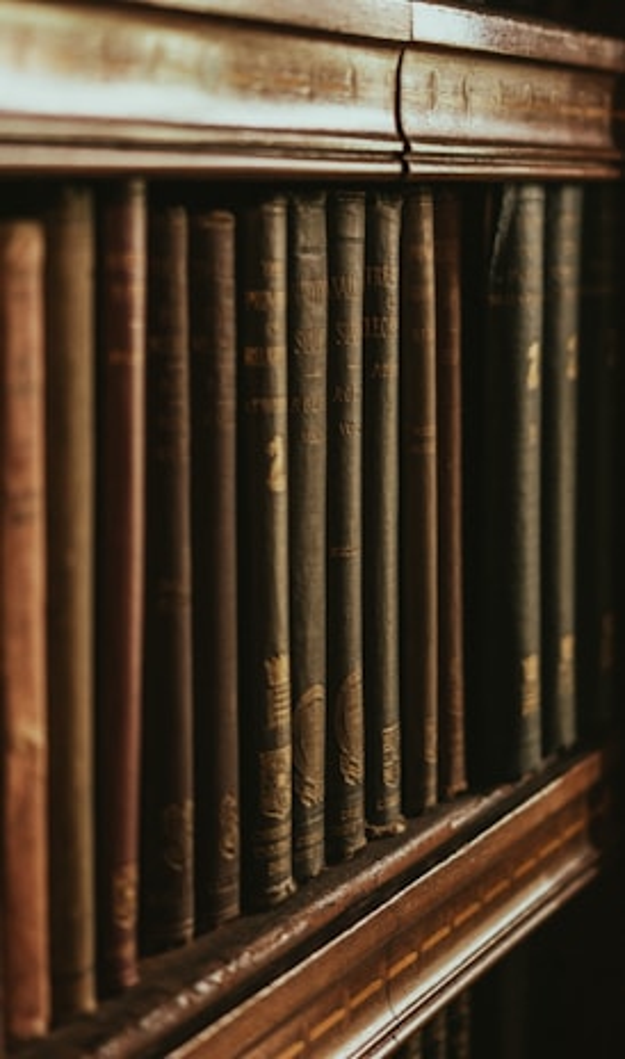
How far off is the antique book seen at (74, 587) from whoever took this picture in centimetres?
69.2

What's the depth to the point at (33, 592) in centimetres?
67.7

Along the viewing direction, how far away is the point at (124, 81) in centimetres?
68.1

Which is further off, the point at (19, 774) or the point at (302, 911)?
point at (302, 911)

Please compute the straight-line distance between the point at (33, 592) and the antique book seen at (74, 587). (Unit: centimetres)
1.7

